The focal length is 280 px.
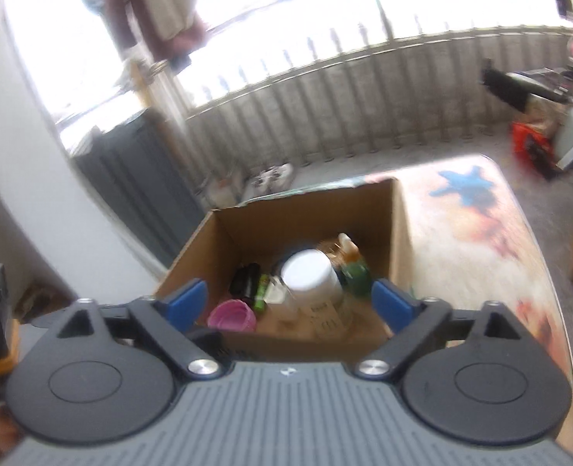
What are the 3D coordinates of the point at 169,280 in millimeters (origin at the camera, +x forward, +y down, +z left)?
(415, 74, 179)

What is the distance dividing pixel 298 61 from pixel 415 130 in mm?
862

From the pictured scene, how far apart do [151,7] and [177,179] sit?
35.72 inches

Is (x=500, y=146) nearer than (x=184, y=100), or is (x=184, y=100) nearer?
(x=500, y=146)

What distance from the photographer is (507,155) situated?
3.877 ft

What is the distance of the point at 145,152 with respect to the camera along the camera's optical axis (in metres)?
1.258

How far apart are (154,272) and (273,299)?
103.0 cm

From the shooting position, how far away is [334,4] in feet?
4.088

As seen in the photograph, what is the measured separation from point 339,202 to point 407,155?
4.682 feet

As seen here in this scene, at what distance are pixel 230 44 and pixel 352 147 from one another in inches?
42.46

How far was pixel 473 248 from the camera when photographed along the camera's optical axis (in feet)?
1.175

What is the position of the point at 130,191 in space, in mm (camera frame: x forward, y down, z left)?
(1186, -186, 720)

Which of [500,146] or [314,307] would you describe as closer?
[314,307]

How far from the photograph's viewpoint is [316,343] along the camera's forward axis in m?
0.240

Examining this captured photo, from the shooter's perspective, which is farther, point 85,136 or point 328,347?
point 85,136

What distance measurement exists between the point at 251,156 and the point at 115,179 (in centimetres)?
119.8

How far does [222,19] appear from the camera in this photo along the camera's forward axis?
1.450 meters

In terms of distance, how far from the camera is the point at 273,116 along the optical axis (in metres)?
1.881

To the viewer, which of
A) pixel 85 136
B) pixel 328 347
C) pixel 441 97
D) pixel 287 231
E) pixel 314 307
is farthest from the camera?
pixel 441 97

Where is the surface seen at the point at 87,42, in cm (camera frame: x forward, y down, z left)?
(145.6, -143.8, 154.6)

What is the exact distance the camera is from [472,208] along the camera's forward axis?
413 mm

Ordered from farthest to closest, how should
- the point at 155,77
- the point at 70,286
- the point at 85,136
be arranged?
the point at 155,77 > the point at 85,136 > the point at 70,286

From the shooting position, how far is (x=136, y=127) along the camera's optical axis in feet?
3.932
